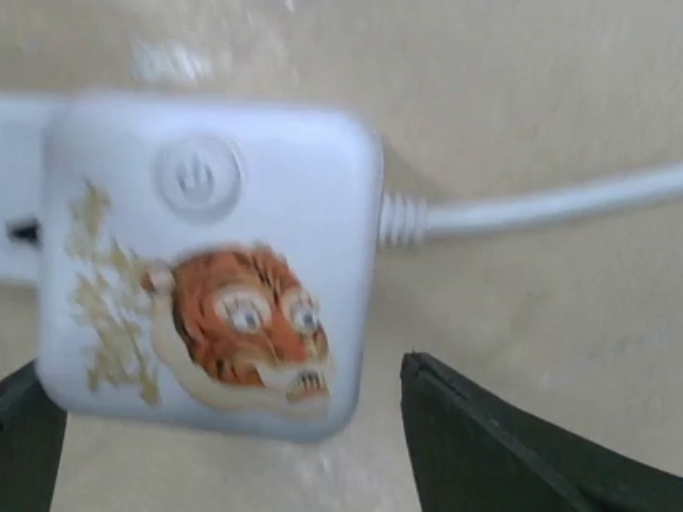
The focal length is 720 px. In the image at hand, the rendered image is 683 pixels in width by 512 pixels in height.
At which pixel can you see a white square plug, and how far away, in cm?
[209,272], 11.4 cm

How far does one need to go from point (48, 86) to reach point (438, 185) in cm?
11.7

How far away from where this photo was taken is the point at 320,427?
0.12 meters

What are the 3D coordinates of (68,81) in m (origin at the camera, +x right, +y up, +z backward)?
(-0.081, 0.052, -0.202)

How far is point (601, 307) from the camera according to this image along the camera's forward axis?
0.671ft

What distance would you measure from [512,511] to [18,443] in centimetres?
7.4

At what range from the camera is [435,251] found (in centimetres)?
20.4

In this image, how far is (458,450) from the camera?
0.378 ft

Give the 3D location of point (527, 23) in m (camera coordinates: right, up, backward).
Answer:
(0.048, 0.061, -0.195)

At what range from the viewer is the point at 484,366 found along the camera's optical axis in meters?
0.21

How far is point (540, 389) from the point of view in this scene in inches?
8.22

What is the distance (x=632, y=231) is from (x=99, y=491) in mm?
175

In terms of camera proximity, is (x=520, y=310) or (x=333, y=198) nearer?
(x=333, y=198)

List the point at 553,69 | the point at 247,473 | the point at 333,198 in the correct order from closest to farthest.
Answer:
the point at 333,198 < the point at 553,69 < the point at 247,473

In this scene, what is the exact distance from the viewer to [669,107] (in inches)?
7.73

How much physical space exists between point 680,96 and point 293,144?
0.420 feet

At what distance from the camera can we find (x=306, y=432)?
0.12m
